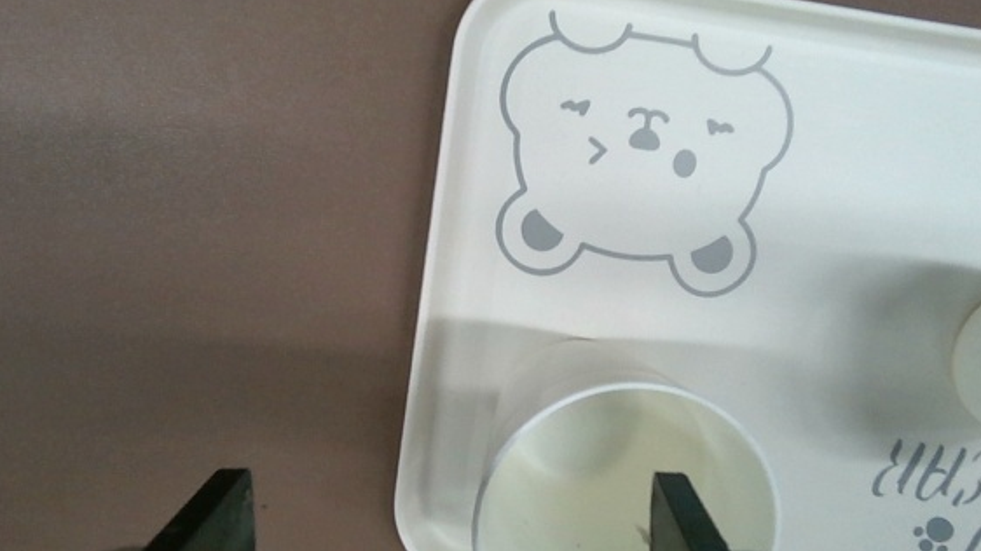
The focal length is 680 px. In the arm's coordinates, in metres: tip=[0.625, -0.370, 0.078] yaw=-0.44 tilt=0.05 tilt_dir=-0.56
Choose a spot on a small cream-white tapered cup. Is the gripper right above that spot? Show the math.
Small cream-white tapered cup: at (603, 499)
Spot straight below the gripper: (455, 404)
Gap right in the image ≈ 0.052 m
Gap up in the image ≈ -0.035 m
Image right, in the arm's axes = (cos(yaw), sin(yaw)) = (cos(-0.44), sin(-0.44)) = (0.905, -0.426)
Image up, in the arm's axes = (-sin(yaw), cos(yaw)) = (0.426, 0.905)
Move = gap right × image right + gap up × image up = 0.052 × (0.905, -0.426) + (-0.035) × (0.426, 0.905) = (0.032, -0.054) m
Goal = tip + move = (0.625, -0.370) + (0.032, -0.054) = (0.657, -0.424) m
Distance to move = √(0.032² + (-0.054)²) = 0.063 m
Lined up (within 0.02 m)? 0.063 ≥ 0.02, so no
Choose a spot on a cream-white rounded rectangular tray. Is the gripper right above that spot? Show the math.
Cream-white rounded rectangular tray: at (836, 126)
Spot straight below the gripper: (455, 404)
Gap right in the image ≈ 0.138 m
Gap up in the image ≈ 0.097 m
Image right, in the arm's axes = (cos(yaw), sin(yaw)) = (cos(-0.44), sin(-0.44)) = (0.905, -0.426)
Image up, in the arm's axes = (-sin(yaw), cos(yaw)) = (0.426, 0.905)
Move = gap right × image right + gap up × image up = 0.138 × (0.905, -0.426) + 0.097 × (0.426, 0.905) = (0.166, 0.029) m
Goal = tip + move = (0.625, -0.370) + (0.166, 0.029) = (0.791, -0.341) m
Distance to move = √(0.166² + 0.029²) = 0.169 m
Lined up (within 0.02 m)? 0.169 ≥ 0.02, so no
